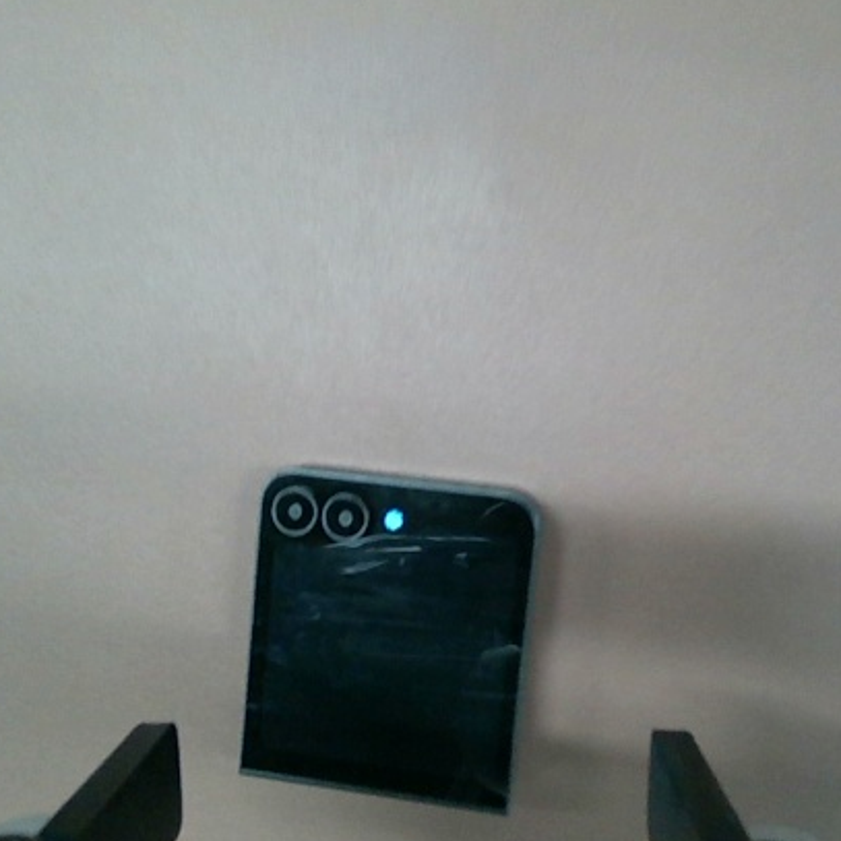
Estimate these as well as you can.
Input: Find the phone and give the pixel. Don't guess: give can't see it if it isn't shown.
Output: <391, 639>
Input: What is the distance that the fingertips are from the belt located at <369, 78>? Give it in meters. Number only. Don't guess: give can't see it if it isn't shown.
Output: can't see it
